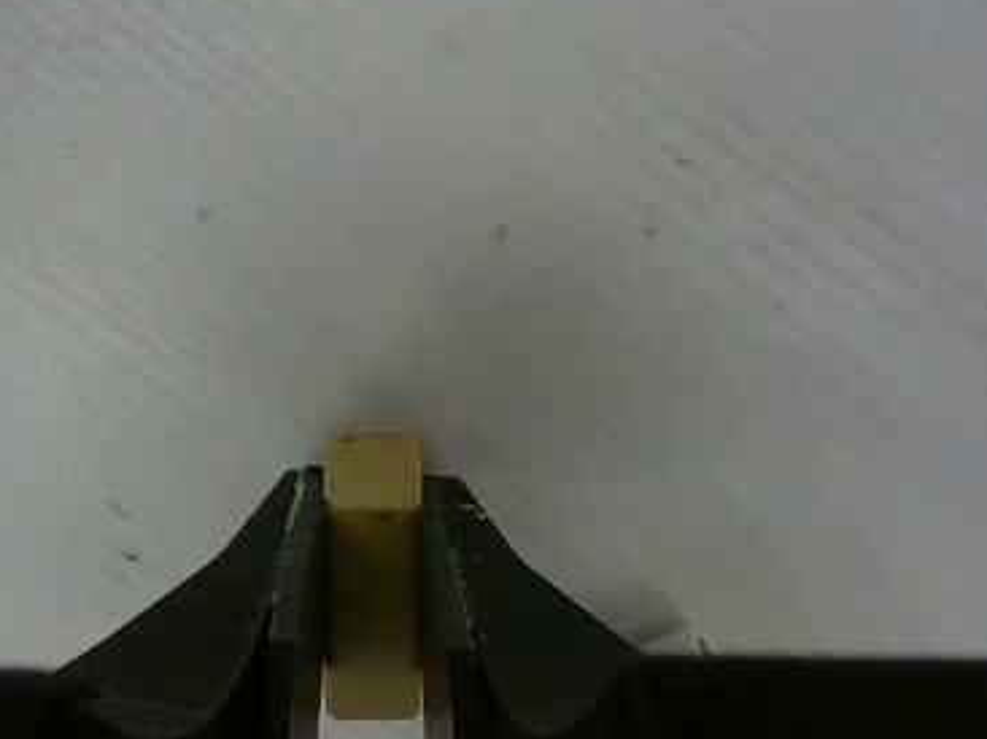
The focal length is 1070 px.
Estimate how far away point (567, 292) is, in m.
0.146
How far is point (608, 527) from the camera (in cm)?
15.7
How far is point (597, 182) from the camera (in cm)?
14.1
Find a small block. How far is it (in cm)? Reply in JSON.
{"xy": [373, 597], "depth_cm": 13.5}
